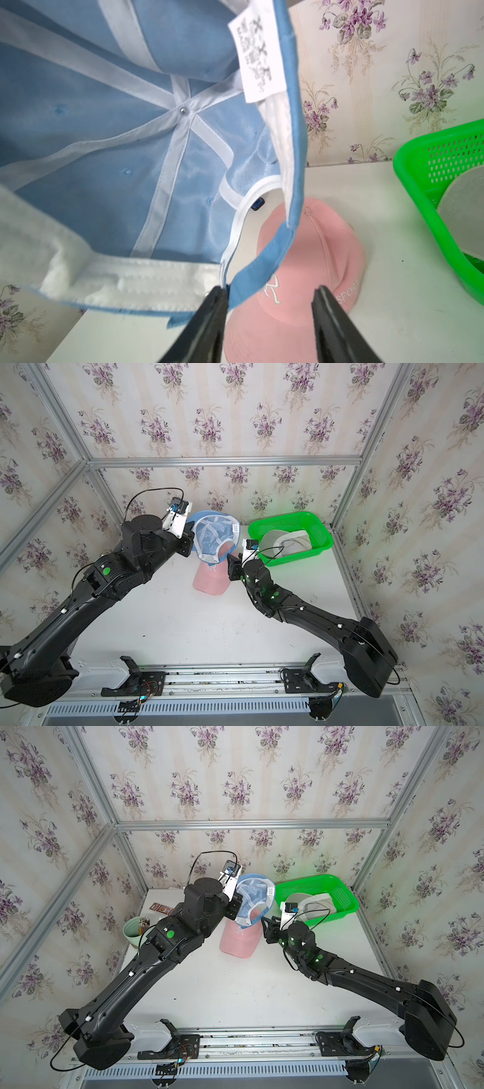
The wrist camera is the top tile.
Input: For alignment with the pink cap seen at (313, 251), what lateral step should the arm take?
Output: Right by 6.4 cm.
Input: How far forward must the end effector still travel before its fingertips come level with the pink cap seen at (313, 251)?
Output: 14.9 cm.
